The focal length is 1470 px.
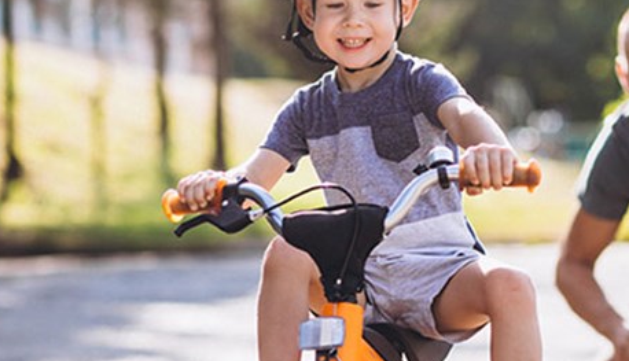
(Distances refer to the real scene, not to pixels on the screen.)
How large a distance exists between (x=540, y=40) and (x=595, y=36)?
2446mm

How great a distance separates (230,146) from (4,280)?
16486 mm

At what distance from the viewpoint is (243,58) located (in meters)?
66.3

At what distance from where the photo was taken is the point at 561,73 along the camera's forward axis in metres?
66.8

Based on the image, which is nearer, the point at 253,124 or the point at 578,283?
the point at 578,283

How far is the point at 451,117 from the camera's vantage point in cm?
353

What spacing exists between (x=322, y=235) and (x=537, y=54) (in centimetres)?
6447

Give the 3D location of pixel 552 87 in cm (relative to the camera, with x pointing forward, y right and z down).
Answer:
(6732, 1091, -427)

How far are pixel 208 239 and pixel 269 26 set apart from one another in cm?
2352

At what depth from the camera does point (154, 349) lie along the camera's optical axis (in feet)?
29.2

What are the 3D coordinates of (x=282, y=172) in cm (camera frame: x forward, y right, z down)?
(376, -8, -2)

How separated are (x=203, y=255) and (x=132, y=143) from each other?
39.8 feet

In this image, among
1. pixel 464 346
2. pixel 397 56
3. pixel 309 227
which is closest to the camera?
pixel 309 227

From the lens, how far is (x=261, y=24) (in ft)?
140

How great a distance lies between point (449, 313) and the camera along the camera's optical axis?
356cm

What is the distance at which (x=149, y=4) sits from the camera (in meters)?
25.0

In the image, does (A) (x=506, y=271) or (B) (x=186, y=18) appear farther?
(B) (x=186, y=18)

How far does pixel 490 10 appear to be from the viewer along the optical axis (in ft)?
219

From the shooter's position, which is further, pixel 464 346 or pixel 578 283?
pixel 464 346

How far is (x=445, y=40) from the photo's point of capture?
187 feet

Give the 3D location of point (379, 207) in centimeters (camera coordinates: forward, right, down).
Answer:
(315, 14, 6)

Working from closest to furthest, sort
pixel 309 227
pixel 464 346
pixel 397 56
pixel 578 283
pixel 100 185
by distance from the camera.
pixel 309 227 → pixel 397 56 → pixel 578 283 → pixel 464 346 → pixel 100 185

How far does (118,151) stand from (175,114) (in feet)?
18.6
